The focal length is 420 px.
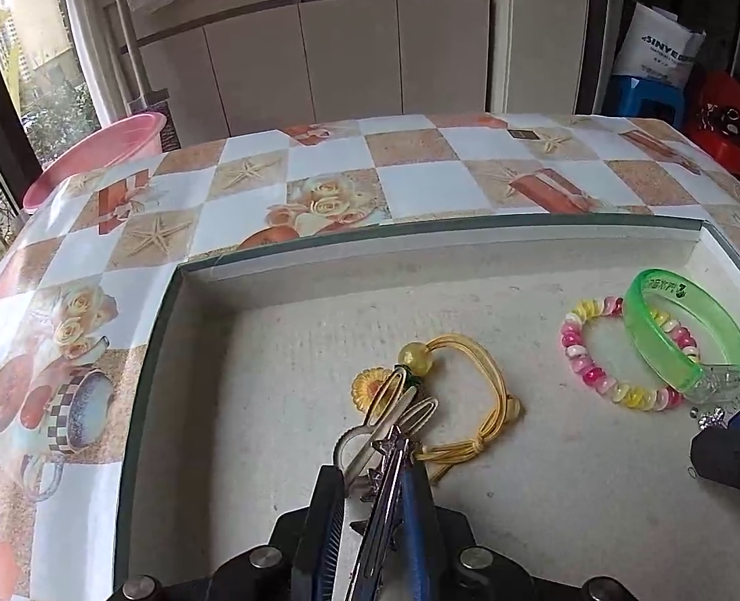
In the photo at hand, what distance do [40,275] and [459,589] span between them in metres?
0.33

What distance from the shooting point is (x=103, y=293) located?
223 mm

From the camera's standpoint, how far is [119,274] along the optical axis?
0.23 meters

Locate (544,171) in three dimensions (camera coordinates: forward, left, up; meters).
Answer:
(0.289, -0.130, 0.102)

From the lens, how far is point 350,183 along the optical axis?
0.921ft

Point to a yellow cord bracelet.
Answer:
(473,396)

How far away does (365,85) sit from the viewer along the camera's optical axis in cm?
124.7

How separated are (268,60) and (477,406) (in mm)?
1320

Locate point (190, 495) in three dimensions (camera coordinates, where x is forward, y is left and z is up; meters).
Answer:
(0.133, 0.068, -0.070)

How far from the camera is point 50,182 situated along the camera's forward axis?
81.7 centimetres

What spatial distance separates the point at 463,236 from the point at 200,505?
15.9cm

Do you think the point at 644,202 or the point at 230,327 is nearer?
the point at 230,327

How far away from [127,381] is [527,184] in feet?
0.90

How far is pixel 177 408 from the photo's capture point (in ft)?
0.49

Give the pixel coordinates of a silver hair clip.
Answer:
[379,517]

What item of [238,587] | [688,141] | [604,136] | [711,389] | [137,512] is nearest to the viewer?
[238,587]

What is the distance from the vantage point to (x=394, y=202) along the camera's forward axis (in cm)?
26.1

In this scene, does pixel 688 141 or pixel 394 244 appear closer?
pixel 394 244

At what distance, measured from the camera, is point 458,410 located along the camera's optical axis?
151 mm
